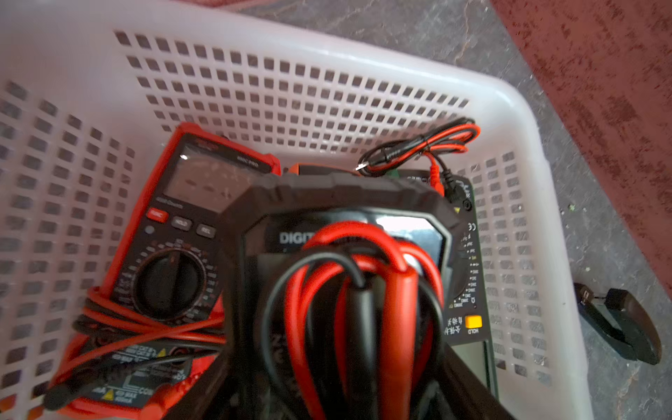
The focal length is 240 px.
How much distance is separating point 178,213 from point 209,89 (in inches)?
3.39

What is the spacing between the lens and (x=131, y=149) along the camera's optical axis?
19.1cm

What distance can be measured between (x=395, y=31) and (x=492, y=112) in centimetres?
19.5

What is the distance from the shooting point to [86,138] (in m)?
0.156

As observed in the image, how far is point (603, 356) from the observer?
0.298m

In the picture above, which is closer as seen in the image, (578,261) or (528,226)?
(528,226)

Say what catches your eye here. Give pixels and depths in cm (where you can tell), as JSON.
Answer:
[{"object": "red multimeter", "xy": [174, 225], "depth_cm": 15.4}, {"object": "black multimeter", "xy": [345, 218]}]

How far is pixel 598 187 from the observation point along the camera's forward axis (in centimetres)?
35.8

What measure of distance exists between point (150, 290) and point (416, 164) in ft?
0.679

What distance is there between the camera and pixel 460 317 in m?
0.166

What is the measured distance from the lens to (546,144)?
34.8 cm

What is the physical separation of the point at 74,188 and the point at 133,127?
0.060m

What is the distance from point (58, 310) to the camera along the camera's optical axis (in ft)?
0.458

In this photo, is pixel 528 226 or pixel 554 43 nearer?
pixel 528 226

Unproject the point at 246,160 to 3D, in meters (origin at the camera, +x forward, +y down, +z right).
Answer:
(0.178, -0.034, -0.066)

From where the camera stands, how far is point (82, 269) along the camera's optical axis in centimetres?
15.3

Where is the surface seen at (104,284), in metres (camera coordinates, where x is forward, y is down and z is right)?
(0.139, 0.042, -0.135)

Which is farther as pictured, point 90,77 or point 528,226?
point 528,226
